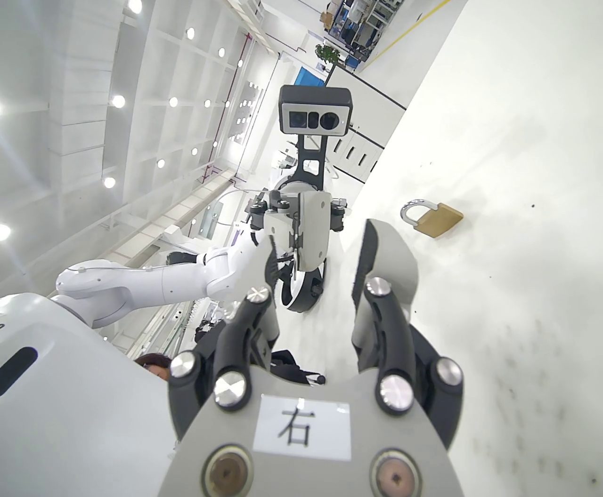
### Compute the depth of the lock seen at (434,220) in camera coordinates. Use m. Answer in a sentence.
It's 0.26 m away.

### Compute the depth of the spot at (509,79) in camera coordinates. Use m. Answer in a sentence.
It's 0.25 m away.

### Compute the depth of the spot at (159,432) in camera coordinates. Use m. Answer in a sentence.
It's 0.28 m away.

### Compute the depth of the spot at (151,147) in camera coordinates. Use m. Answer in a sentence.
It's 3.97 m away.

